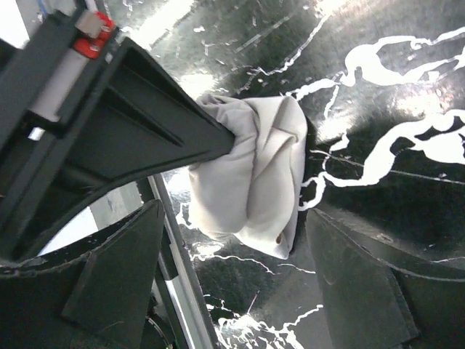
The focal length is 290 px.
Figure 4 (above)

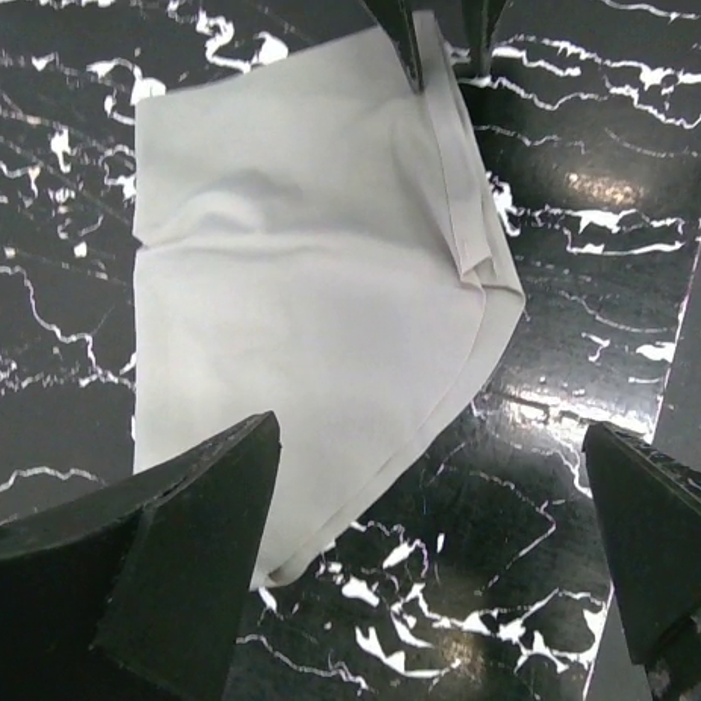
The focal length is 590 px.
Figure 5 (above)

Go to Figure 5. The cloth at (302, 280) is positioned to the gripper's left.
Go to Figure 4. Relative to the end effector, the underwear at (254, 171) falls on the right.
